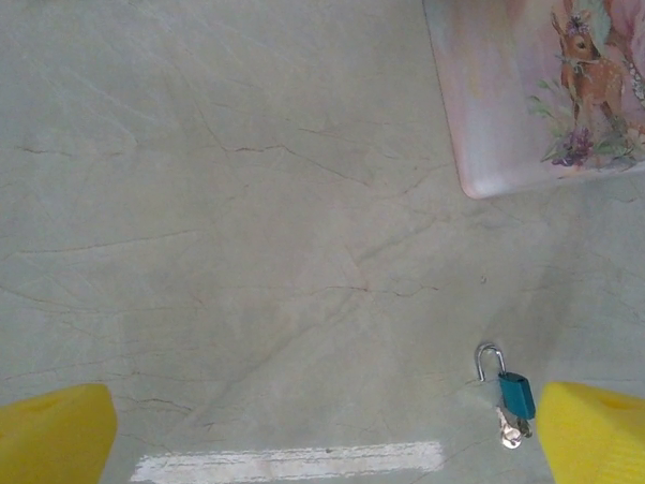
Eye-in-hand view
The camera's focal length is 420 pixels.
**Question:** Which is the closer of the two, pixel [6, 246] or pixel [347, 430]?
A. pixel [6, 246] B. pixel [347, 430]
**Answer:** A

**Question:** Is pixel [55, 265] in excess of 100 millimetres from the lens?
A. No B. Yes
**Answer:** B

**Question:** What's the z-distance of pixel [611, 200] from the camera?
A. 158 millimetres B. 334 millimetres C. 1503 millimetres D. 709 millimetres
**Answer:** B

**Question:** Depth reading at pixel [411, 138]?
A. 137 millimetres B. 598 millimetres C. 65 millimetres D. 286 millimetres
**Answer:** D

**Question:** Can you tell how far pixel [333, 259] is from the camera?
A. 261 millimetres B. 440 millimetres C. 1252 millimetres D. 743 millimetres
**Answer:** A

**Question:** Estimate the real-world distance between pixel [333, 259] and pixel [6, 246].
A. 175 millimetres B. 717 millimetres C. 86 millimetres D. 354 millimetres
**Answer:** A

